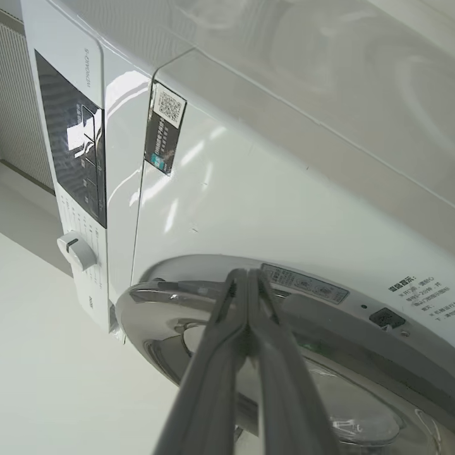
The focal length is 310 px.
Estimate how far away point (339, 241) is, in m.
0.210
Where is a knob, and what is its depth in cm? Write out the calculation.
Location: (77, 251)
Edge pixels: (64, 234), (88, 267)
Size in the image = √((88 − 64)² + (267 − 234)²) = 41 px
True size ≈ 5.3 cm
Distance from the camera = focal length × true size ÷ size in the image = 310 × 5.3 ÷ 41 = 40.1 cm
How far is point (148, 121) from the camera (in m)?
0.225
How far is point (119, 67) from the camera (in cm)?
20.9
